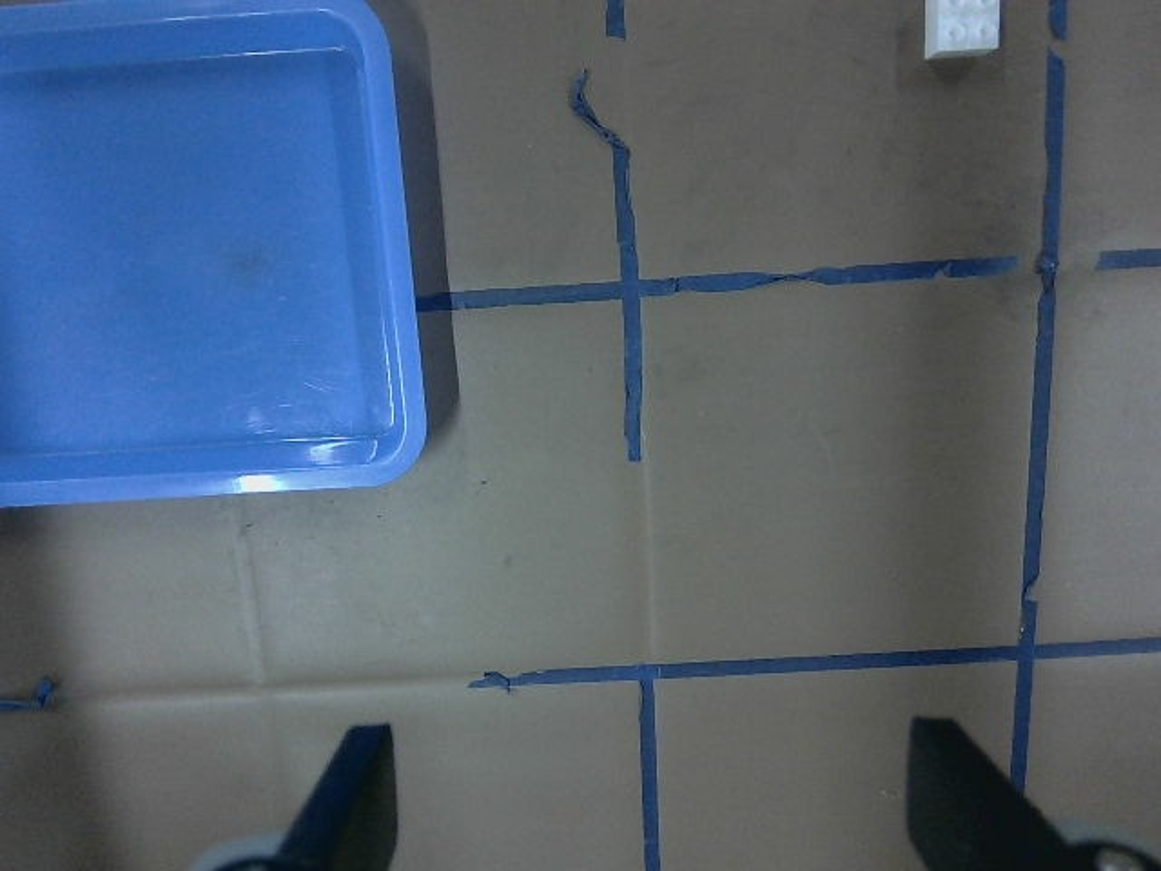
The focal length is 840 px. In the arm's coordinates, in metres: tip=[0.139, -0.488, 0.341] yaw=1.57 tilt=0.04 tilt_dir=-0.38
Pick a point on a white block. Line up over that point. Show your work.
White block: at (962, 26)
Going straight down, the gripper lands at: (613, 447)
Error right in the image ≈ 0.182 m
Error up in the image ≈ 0.220 m
Image right, in the arm's axes = (cos(yaw), sin(yaw)) = (cos(1.57), sin(1.57)) = (0.001, 1.000)
Image up, in the arm's axes = (-sin(yaw), cos(yaw)) = (-1.000, 0.001)
Move = error right × image right + error up × image up = 0.182 × (0.001, 1.000) + 0.220 × (-1.000, 0.001) = (-0.220, 0.182) m
Goal = tip + move = (0.139, -0.488) + (-0.220, 0.182) = (-0.081, -0.306) m
Length of the move = √((-0.220)² + 0.182²) = 0.286 m
Lined up already (within 0.02 m)? 0.286 ≥ 0.02, so no
